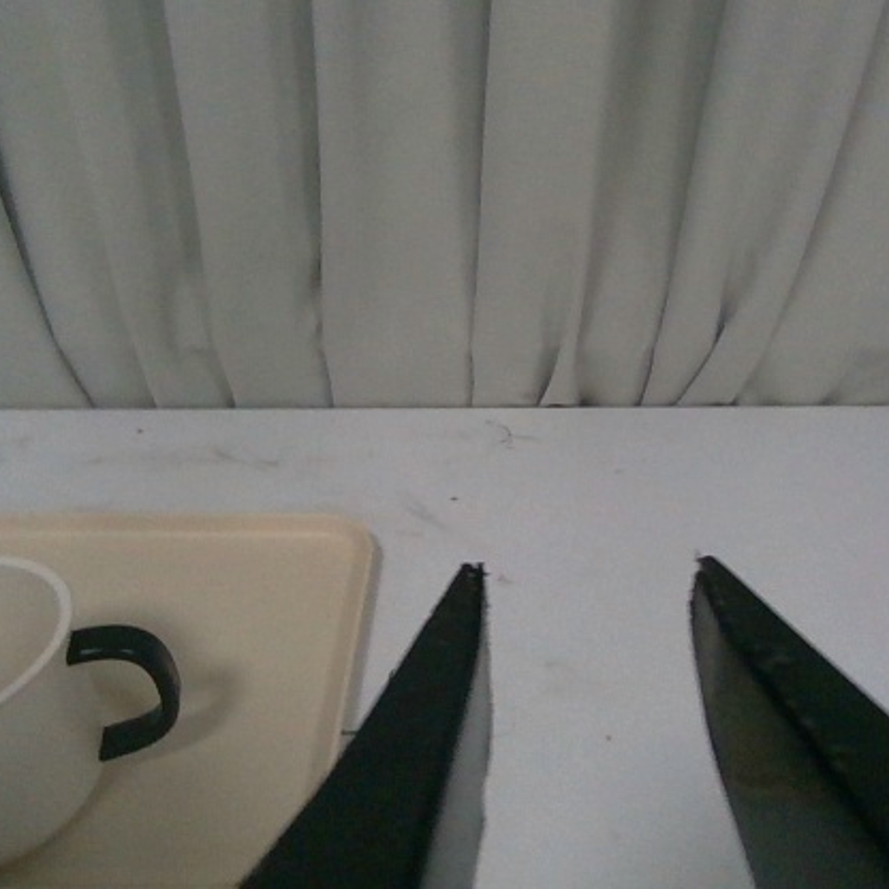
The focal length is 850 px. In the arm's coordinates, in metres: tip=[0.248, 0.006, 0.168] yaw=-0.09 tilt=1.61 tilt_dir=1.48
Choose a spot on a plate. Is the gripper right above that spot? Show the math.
Plate: pixel (270, 601)
Going straight down, the gripper lands: below the picture
Offset right in the picture ~ -0.125 m
Offset up in the picture ~ 0.268 m
Picture right, in the arm's axes = (cos(yaw), sin(yaw)) = (cos(-0.09), sin(-0.09)) = (0.996, -0.090)
Picture up, in the arm's axes = (-sin(yaw), cos(yaw)) = (0.090, 0.996)
Move = offset right * picture right + offset up * picture up = -0.125 * (0.996, -0.090) + 0.268 * (0.090, 0.996) = (-0.100, 0.278) m
New position = tip + move = (0.248, 0.006) + (-0.100, 0.278) = (0.148, 0.284) m
Length of the move = sqrt((-0.100)**2 + 0.278**2) = 0.295 m
Lined up (within 0.02 m)? 0.295 >= 0.02, so no
